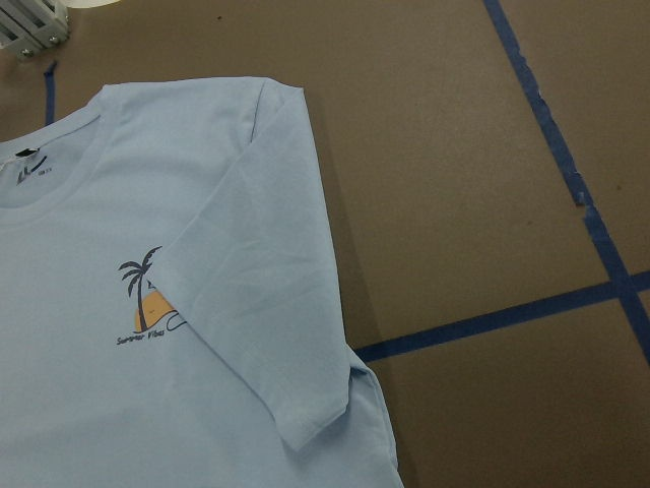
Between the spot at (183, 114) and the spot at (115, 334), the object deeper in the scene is the spot at (183, 114).
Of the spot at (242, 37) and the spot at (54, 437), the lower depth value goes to the spot at (54, 437).
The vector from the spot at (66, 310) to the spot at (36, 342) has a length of 3.4cm.
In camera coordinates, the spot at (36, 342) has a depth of 36.4cm.
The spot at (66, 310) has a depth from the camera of 36.6cm.
